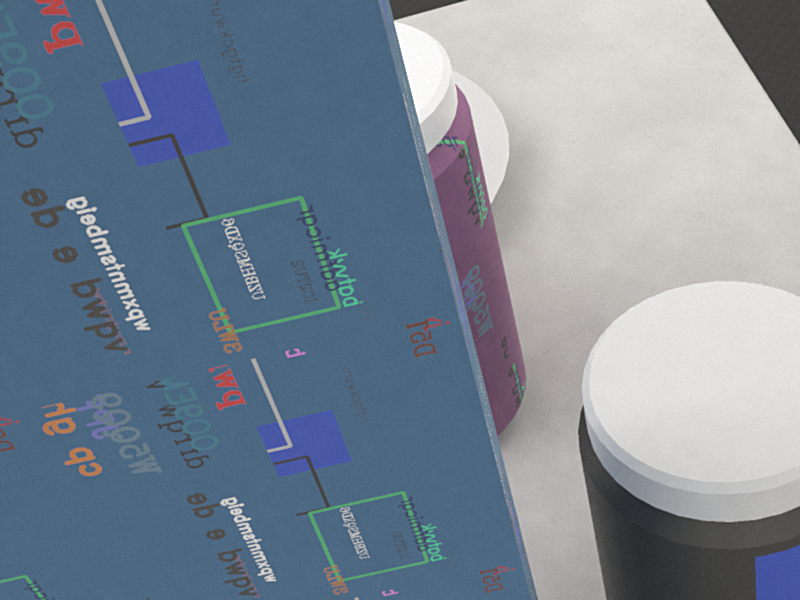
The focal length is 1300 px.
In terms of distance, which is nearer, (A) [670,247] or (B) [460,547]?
(B) [460,547]

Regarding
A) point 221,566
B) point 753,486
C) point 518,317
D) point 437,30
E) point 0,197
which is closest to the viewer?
point 0,197

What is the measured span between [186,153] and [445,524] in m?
0.10

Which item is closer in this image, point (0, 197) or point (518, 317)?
point (0, 197)

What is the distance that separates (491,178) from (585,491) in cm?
15.3

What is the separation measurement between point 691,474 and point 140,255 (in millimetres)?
160

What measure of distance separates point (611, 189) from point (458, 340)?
1.158 ft

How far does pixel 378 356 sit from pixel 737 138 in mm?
384

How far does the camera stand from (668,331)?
0.34 meters

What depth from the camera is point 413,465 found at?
9.19 inches

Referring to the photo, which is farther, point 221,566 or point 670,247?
point 670,247

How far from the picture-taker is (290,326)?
206 millimetres

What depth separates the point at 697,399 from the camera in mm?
318

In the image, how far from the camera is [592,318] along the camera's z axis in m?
0.50

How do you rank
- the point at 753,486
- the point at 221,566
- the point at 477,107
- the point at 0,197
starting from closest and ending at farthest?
the point at 0,197 < the point at 221,566 < the point at 753,486 < the point at 477,107

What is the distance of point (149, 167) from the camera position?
0.595 ft

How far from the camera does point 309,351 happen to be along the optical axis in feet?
0.69

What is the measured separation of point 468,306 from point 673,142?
18.8 cm

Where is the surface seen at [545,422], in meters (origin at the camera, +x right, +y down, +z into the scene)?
(0.053, 0.044, 0.472)

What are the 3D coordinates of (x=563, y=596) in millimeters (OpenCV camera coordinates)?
(53, 96, 421)

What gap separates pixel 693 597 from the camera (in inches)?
12.98

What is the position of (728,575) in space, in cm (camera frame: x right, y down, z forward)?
(8.0, 6.7, 31.8)

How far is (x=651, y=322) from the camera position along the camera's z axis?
1.109 feet
